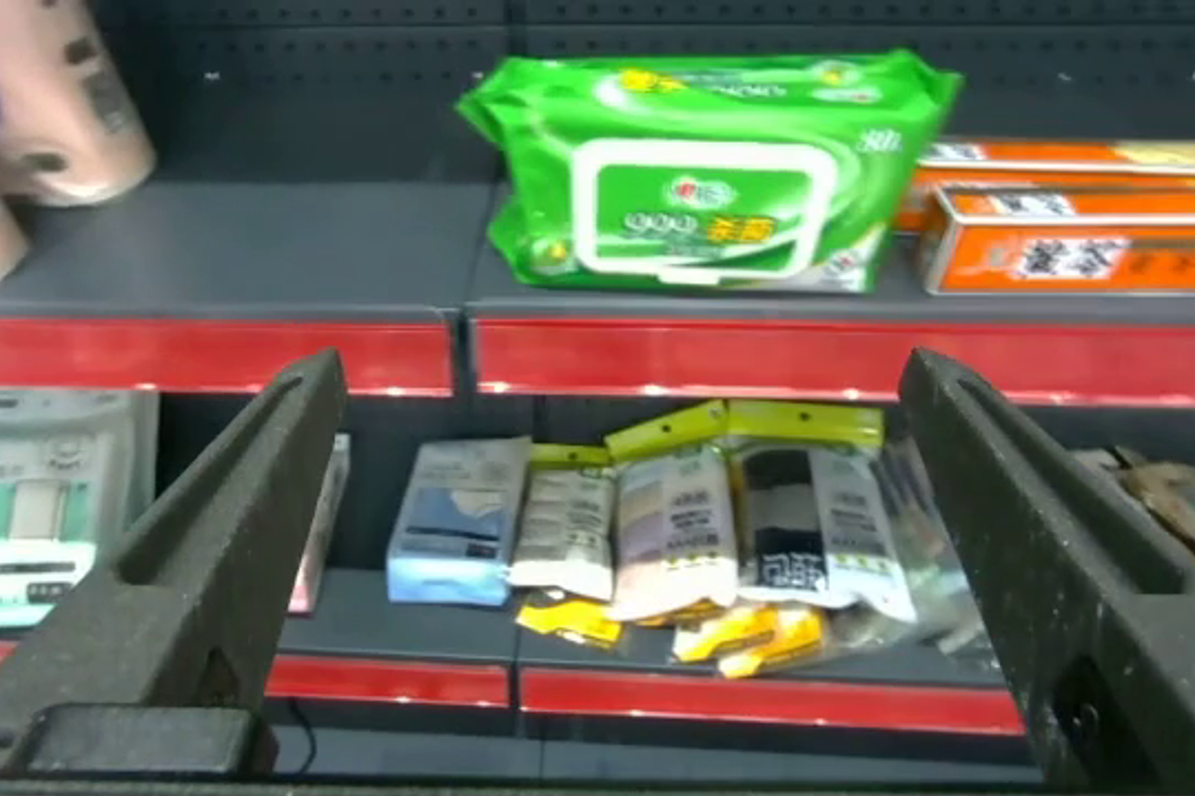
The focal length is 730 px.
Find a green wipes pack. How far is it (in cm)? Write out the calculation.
Position in the image: (710, 169)
Edges: (709, 59), (713, 288)
Size in the image = sqrt((713 - 709)**2 + (288 - 59)**2) = 229 px
True size ~ 10.8 cm
Depth = focal length * true size / size in the image = 730 * 10.8 / 229 = 34.4 cm
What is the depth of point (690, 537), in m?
0.671
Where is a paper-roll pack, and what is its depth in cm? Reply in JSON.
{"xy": [16, 63], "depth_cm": 42.0}
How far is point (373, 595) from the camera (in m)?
0.724
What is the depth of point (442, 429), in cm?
82.9
